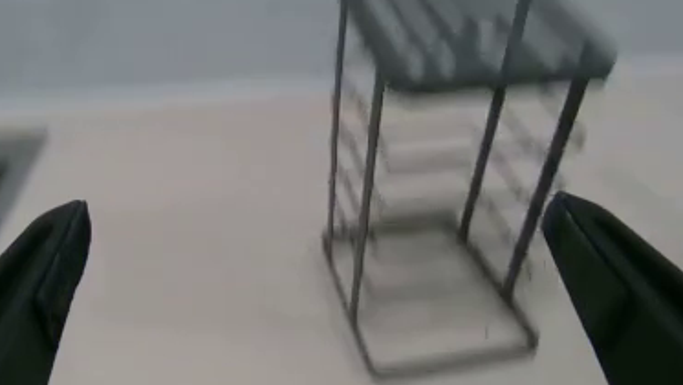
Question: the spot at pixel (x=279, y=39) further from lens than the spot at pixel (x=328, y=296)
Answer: Yes

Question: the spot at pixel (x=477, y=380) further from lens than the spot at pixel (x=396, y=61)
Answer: Yes

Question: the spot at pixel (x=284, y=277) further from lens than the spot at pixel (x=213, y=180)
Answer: No

